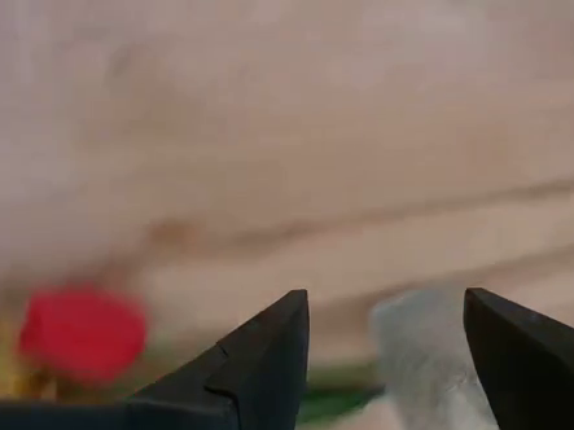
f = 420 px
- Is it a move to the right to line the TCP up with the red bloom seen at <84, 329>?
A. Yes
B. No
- B
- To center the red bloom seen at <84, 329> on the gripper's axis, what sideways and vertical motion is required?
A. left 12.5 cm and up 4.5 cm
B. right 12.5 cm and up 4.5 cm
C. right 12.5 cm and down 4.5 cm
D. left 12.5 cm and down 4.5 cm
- D
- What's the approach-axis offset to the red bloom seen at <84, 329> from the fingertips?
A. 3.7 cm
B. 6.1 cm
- B
